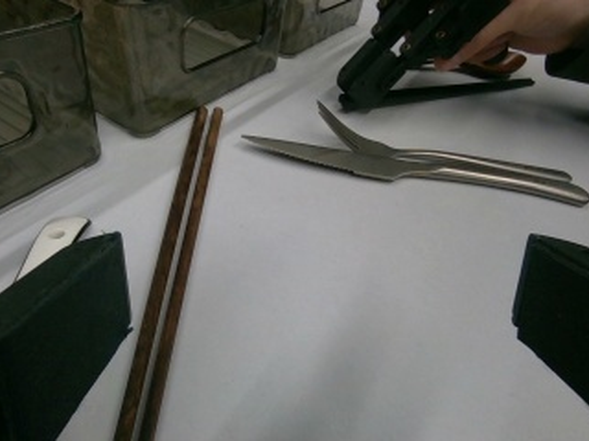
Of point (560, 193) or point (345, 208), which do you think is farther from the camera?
point (560, 193)

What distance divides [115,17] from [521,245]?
0.818 feet

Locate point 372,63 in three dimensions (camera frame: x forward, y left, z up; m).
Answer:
(0.285, -0.055, 0.112)

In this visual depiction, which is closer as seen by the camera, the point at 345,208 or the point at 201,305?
the point at 201,305

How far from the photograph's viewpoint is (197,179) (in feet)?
0.72

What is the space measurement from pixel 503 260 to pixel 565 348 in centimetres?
15.8

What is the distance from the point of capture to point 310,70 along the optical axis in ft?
1.12

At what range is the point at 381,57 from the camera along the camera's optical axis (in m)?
0.28

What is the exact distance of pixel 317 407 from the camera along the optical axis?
14.9 cm

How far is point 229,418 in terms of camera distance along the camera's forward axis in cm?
14.1

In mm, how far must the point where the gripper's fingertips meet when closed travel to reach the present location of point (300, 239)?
92

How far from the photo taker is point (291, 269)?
19.1cm

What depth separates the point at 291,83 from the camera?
31.9 cm

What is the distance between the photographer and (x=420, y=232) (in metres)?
0.23

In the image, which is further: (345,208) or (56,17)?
(345,208)

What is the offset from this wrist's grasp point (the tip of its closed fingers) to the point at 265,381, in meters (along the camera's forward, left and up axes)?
(0.039, 0.018, -0.054)

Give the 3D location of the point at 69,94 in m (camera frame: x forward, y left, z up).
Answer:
(0.182, 0.105, 0.059)

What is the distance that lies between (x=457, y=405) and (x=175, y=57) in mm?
222

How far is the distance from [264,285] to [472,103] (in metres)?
0.27

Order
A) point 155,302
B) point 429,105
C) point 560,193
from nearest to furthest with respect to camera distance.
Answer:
point 155,302 → point 560,193 → point 429,105

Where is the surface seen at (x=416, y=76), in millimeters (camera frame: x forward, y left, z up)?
(366, -111, 132)

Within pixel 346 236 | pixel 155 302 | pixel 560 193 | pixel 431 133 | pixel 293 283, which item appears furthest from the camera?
pixel 431 133

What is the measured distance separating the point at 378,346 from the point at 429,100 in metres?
0.24

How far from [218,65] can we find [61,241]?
0.15 meters

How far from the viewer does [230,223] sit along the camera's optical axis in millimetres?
205

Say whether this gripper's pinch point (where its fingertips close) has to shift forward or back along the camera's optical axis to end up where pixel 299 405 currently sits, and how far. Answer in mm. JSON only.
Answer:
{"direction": "forward", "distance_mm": 35}

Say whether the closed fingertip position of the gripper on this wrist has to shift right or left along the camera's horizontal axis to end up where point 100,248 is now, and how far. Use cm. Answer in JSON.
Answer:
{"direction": "left", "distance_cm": 4.5}
